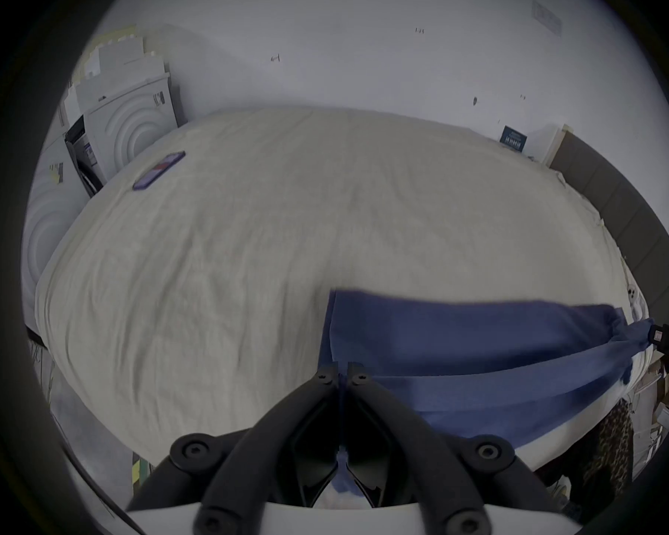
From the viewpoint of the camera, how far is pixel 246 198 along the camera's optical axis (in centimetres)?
28.8

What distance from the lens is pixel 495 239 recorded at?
268mm

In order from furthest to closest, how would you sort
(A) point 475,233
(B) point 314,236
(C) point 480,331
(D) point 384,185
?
(D) point 384,185 → (A) point 475,233 → (B) point 314,236 → (C) point 480,331

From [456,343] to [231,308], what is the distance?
21.9 centimetres

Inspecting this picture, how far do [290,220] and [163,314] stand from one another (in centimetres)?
19.0

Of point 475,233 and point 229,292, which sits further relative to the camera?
point 475,233

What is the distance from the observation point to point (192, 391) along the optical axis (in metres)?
0.14

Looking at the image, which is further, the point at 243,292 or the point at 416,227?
the point at 416,227

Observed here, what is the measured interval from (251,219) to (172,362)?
19.5 cm

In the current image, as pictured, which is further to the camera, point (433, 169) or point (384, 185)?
point (433, 169)

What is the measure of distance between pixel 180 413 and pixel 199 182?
1.223 feet

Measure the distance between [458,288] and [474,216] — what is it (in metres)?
0.17

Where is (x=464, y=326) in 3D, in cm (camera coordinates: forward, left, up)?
(17.8, -12.9, -5.9)

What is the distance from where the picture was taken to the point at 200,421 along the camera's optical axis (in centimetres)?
12.2

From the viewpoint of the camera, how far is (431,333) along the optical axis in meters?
0.18

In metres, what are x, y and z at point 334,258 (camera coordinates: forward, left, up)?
(0.227, 0.000, 0.009)

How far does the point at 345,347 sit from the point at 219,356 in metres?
0.11

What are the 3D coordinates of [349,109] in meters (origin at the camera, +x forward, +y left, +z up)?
(0.759, -0.058, 0.700)

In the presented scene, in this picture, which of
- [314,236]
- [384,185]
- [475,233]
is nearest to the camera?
[314,236]

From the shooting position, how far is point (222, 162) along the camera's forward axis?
370 millimetres

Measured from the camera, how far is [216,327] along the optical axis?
17.5 cm

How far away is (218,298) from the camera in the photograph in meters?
0.19

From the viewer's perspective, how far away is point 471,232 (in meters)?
0.27
